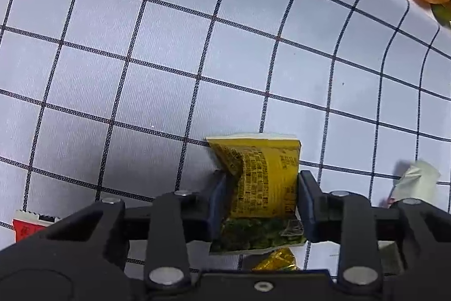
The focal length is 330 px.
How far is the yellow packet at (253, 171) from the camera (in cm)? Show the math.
Real size ≈ 4.0 cm
Endpoints: (253, 133), (254, 217)
Apparent size = √((254 − 253)² + (217 − 133)²) = 84 px
Depth = focal length × real size / apparent size = 330 × 4.0 / 84 = 15.7 cm
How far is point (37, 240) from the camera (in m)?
0.062
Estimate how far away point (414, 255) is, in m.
0.071
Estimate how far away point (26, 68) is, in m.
0.146
